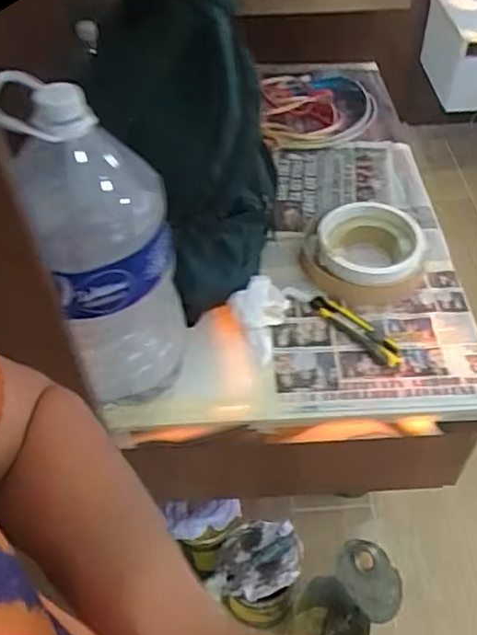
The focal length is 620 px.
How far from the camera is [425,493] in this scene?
1.641 m

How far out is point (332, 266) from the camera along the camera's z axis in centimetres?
92.0

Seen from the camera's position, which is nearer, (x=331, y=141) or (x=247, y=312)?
(x=247, y=312)

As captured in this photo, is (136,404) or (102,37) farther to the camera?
(102,37)

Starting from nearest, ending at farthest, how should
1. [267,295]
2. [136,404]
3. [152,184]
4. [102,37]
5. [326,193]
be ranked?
1. [152,184]
2. [136,404]
3. [267,295]
4. [102,37]
5. [326,193]

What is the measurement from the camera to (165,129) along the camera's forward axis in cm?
104.9

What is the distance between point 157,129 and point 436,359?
603mm

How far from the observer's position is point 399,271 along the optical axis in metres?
0.890

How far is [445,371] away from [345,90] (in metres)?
0.774

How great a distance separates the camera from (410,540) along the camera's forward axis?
1.591 m

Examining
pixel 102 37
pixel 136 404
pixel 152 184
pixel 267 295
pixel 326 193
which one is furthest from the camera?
pixel 326 193

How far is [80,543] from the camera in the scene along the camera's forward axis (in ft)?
1.122

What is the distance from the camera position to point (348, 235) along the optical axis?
98.4 cm

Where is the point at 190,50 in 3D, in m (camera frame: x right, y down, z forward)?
(-0.064, -0.356, 0.823)

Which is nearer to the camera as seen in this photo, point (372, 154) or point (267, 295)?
point (267, 295)

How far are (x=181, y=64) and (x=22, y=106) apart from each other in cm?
35.9

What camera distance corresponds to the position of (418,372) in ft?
2.775

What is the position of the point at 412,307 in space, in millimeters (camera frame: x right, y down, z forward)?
(258, -14, 917)

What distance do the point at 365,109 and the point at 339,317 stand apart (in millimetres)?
604

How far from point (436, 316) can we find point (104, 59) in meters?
0.689

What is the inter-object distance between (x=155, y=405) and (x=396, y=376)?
0.328m

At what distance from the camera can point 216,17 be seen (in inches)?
28.74

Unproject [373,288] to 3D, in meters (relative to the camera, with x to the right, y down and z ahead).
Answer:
(0.197, -0.042, 0.902)
